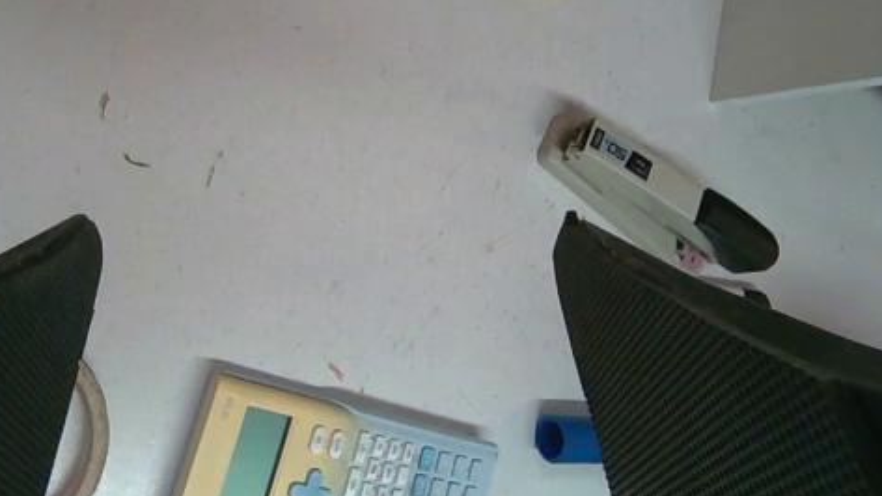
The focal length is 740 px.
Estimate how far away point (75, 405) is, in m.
0.292
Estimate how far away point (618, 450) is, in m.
0.118
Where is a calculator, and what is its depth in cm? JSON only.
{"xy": [306, 489], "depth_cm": 32.4}
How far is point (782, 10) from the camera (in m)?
0.483
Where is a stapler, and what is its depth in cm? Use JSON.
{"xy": [689, 224], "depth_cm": 41.6}
